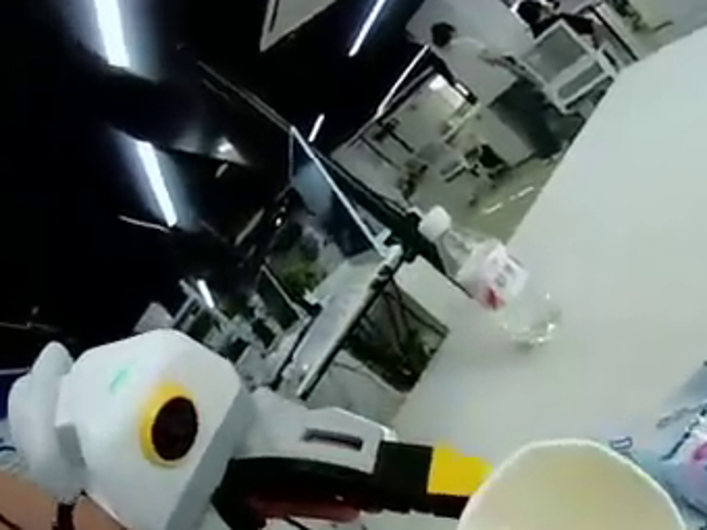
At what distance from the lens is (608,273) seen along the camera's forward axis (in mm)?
406

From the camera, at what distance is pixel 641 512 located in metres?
0.083

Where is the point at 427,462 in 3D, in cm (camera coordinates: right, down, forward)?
(2.7, 7.5, 15.4)

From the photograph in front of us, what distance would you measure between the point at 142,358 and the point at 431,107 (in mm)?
5277

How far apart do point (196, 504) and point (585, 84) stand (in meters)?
3.155

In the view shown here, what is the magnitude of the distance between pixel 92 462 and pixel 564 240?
0.582m

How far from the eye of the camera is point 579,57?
2435 mm

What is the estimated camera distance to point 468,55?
351.2 centimetres

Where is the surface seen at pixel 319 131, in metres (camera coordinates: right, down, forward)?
(-0.494, -1.741, 5.579)

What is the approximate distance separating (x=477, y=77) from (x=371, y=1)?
68.64 inches

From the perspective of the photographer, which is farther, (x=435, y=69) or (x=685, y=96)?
(x=435, y=69)

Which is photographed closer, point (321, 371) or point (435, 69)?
point (321, 371)

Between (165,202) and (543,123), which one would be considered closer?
(543,123)

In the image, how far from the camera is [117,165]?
326.9 cm

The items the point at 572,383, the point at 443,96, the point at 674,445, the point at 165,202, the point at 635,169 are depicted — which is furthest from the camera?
the point at 443,96

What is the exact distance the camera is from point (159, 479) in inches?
4.84

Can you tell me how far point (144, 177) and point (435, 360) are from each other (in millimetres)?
3821

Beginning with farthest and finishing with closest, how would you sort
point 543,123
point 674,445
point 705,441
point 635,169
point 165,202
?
point 165,202 → point 543,123 → point 635,169 → point 674,445 → point 705,441

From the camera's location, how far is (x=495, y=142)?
4.326 meters

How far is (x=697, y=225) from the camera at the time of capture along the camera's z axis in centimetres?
32.3

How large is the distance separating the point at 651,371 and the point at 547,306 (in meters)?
0.158

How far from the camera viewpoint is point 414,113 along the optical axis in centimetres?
507.2

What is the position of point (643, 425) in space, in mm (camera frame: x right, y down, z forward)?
(195, 104, 236)
